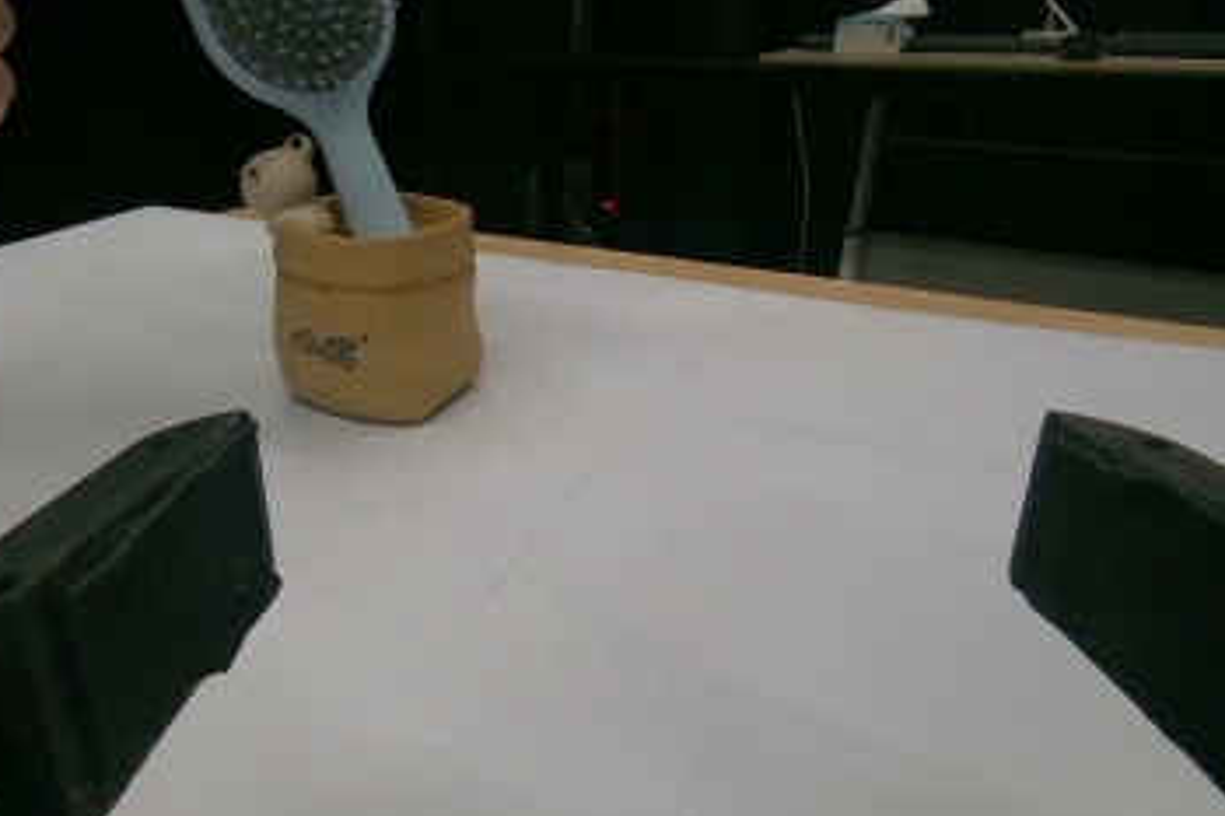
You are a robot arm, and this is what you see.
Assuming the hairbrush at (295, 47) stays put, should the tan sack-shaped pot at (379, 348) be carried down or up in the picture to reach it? Up.
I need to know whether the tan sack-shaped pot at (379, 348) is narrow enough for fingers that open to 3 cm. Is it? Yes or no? No.
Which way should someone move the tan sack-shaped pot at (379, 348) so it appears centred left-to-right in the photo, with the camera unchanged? Right.
